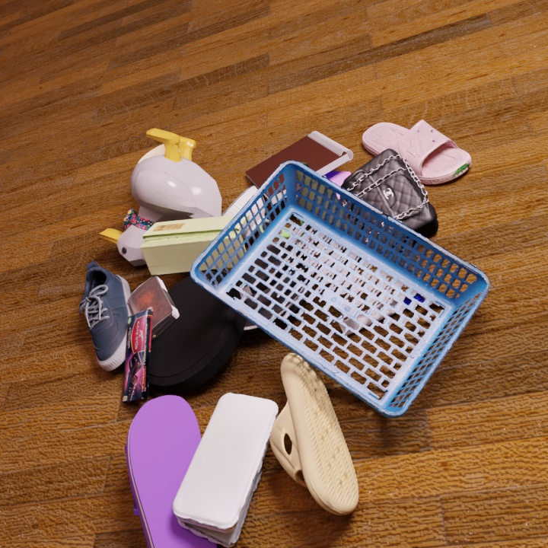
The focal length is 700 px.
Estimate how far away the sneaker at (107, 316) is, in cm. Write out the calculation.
Opposite edges: (108, 270), (100, 366)
Actual size parallel to the image plane ≈ 17.5 cm
Size in the image = √((108 - 100)² + (366 - 270)²) = 96 px
Distance from the camera = focal length · actual size / size in the image = 700 · 17.5 / 96 = 127.6 cm
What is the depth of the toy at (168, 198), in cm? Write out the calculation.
Opposite edges: (194, 139), (136, 266)
Actual size parallel to the image plane ≈ 26.9 cm
Size in the image = √((194 - 136)² + (266 - 139)²) = 140 px
Distance from the camera = focal length · actual size / size in the image = 700 · 26.9 / 140 = 134.5 cm
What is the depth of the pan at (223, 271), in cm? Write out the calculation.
Opposite edges: (200, 253), (270, 319)
Actual size parallel to the image plane ≈ 17.0 cm
Size in the image = √((270 - 200)² + (319 - 253)²) = 96 px
Distance from the camera = focal length · actual size / size in the image = 700 · 17.0 / 96 = 124.0 cm
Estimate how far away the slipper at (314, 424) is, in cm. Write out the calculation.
Opposite edges: (287, 353), (347, 515)
Actual size parallel to the image plane ≈ 23.6 cm
Size in the image = √((347 - 287)² + (515 - 353)²) = 173 px
Distance from the camera = focal length · actual size / size in the image = 700 · 23.6 / 173 = 95.5 cm
